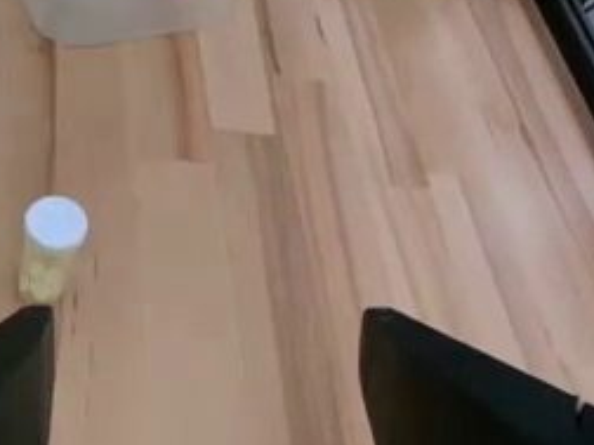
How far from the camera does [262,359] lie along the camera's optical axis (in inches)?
15.12

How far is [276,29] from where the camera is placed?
524 millimetres

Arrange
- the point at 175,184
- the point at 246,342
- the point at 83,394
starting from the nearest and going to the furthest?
the point at 83,394, the point at 246,342, the point at 175,184

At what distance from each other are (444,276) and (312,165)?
0.321 feet

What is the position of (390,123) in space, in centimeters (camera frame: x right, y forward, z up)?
(5.7, 51.5, 6.4)

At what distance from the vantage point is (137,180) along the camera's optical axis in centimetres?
41.3

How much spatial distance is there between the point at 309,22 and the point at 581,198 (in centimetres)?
21.3

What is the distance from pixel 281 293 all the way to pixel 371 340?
0.994ft

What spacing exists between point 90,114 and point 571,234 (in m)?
0.308

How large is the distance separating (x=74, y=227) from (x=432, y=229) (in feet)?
0.776

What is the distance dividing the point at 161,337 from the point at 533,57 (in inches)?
15.23

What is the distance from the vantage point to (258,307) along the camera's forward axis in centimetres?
39.9

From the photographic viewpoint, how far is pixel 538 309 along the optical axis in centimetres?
47.3

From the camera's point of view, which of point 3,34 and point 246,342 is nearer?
point 246,342

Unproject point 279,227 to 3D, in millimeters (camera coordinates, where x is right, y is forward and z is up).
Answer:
(-11, 432, -3)

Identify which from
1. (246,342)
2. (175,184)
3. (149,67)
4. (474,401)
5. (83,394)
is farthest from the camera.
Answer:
(149,67)

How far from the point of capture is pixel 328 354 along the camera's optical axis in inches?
15.79

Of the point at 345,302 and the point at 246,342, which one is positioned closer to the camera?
the point at 246,342

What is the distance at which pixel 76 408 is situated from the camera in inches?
13.10

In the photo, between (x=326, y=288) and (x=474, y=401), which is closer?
(x=474, y=401)

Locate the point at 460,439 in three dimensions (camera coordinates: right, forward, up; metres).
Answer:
(0.016, 0.085, -0.023)

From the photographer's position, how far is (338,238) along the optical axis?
1.458ft

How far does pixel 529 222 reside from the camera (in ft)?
1.674
